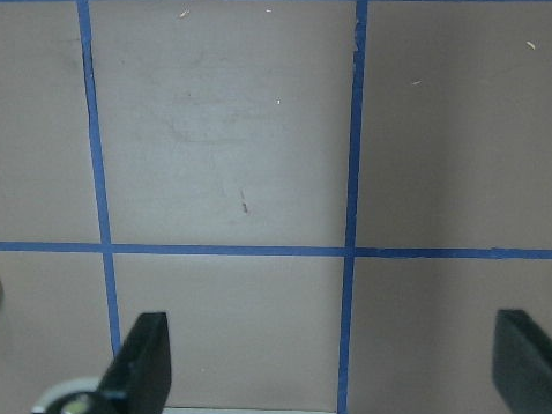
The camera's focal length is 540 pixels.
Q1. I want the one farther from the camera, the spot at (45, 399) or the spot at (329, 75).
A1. the spot at (45, 399)

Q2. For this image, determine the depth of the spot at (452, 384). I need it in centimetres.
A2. I'd estimate 56.8cm.

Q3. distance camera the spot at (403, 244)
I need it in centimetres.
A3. That's 51.7cm.

